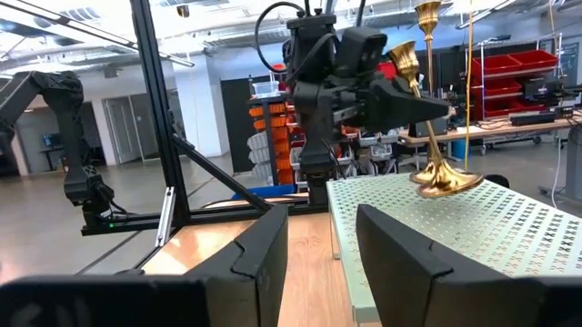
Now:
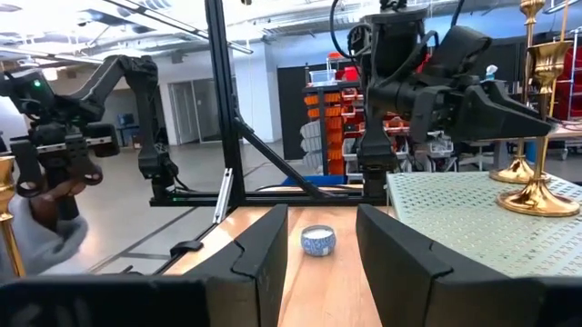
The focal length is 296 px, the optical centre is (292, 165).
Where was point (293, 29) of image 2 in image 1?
[234, 41]
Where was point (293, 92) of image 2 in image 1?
[238, 104]
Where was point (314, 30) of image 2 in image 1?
[255, 42]
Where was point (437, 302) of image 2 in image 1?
on the gripper
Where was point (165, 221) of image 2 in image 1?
[105, 249]
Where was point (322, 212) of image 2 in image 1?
hidden
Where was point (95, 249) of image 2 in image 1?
hidden
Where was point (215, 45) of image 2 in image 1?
[146, 59]
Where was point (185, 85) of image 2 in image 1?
[122, 101]
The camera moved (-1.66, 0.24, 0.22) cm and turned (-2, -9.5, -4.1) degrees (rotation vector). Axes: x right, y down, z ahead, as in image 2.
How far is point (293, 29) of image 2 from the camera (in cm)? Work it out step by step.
In image 1: (234, 41)
Lens distortion: small
Corrected for the turn = (234, 41) rotated by (2, 9.5, 4.1) degrees = (293, 29)
Disparity in x = 293 - 293 = 0 px, too small to triangulate
Estimated depth ≈ 490.2 cm
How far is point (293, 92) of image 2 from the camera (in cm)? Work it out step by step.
In image 1: (238, 104)
Lens distortion: small
Corrected for the turn = (238, 104) rotated by (2, 9.5, 4.1) degrees = (292, 92)
Disparity in x = 292 - 293 = -1 px, too small to triangulate
Estimated depth ≈ 467.8 cm
